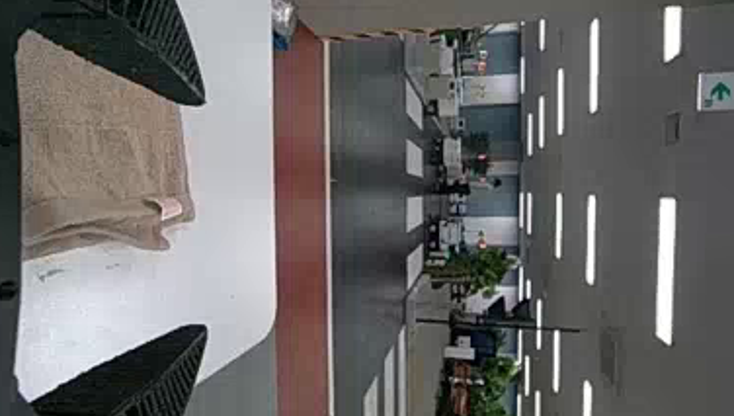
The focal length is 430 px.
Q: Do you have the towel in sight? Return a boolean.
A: True
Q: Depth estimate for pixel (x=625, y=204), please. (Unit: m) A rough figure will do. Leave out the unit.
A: 4.7
